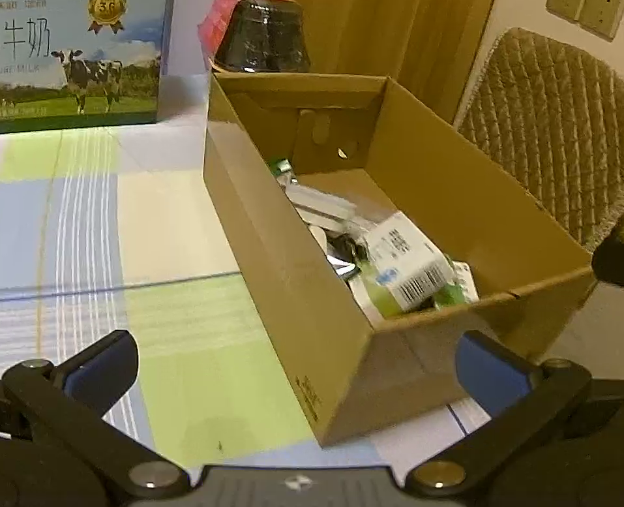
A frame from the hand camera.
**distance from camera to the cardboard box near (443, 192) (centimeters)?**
Roughly 48.4 centimeters from the viewpoint.

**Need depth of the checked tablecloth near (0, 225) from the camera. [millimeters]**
The checked tablecloth near (0, 225) sits about 407 millimeters away.

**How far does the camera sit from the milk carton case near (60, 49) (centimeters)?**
It's about 48.1 centimeters away.

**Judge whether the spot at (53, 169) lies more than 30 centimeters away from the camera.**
Yes.

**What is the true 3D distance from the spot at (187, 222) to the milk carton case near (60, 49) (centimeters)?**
roughly 26.8 centimeters

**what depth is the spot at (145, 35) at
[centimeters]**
The depth is 51.6 centimeters.

